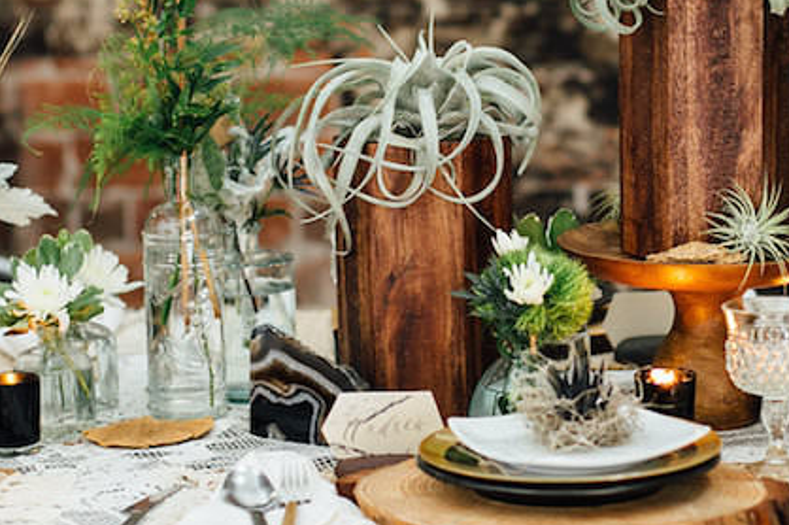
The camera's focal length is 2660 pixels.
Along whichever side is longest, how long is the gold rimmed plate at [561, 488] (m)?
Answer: 0.22 metres
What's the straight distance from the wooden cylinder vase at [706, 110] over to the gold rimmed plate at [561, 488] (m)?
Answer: 0.50 metres
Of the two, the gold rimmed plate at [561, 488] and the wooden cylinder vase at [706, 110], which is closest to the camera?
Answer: The gold rimmed plate
